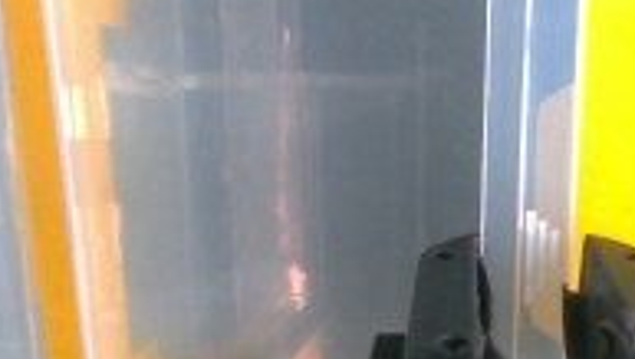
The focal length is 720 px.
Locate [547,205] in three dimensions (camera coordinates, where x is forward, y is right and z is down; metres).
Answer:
(0.090, 0.030, 0.003)

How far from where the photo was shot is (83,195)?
13.9 centimetres

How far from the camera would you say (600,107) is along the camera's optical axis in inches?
4.07

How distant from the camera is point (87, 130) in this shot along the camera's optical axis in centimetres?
14.0

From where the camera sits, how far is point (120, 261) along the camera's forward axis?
148mm

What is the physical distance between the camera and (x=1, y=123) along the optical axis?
0.139 m

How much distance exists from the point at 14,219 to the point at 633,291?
0.110 m

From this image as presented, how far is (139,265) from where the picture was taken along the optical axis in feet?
0.504

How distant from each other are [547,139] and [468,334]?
0.029 meters

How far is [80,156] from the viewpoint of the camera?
5.47 inches

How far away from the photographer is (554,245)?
0.297 ft

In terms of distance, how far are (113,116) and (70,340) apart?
4.3 centimetres

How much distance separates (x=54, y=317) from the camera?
5.58 inches

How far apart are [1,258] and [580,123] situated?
0.346 ft

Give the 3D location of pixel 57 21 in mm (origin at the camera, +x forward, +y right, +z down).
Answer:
(134, -42, -26)

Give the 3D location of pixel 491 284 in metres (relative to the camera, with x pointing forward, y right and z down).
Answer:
(0.095, 0.024, 0.014)

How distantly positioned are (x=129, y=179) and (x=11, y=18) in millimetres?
34
